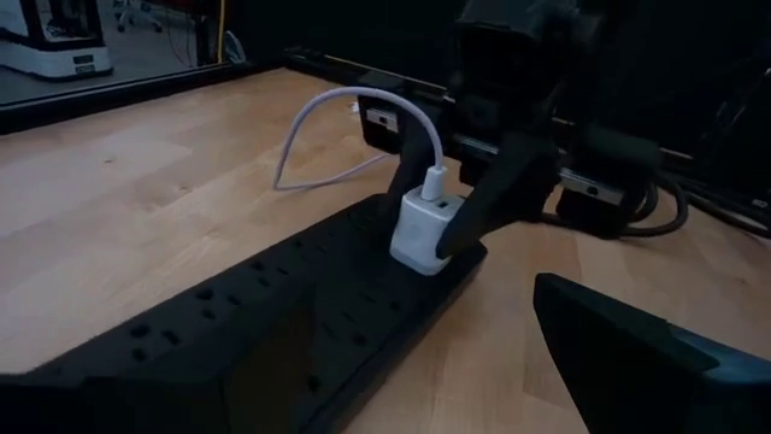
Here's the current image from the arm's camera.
**to avoid bumping into the power strip at pixel (241, 326), should the gripper go left or right?**
right

**Where is the white charger at pixel (423, 229) relative to the power strip at pixel (241, 326) in the image, left or right?**
right

**Looking at the power strip at pixel (241, 326), would the white charger at pixel (423, 229) have to come closer to the camera or go farther from it to end up there?**
closer

**Image-space vertical direction needed to move the white charger at pixel (423, 229) onto the power strip at pixel (241, 326): up or down?**
down

